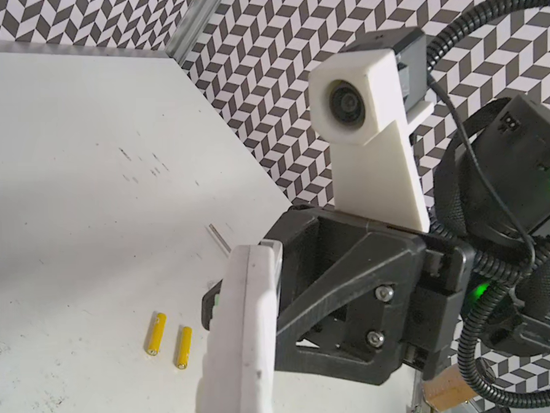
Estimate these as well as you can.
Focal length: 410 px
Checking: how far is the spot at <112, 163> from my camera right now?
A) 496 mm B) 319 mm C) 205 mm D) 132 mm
A)
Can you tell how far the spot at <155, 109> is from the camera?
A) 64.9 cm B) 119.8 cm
A)
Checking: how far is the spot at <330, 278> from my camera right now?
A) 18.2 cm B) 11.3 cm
A)
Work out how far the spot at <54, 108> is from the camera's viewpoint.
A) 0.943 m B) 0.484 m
B)
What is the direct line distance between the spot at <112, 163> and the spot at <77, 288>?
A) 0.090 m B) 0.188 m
B)
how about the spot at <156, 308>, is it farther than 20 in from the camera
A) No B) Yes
A)
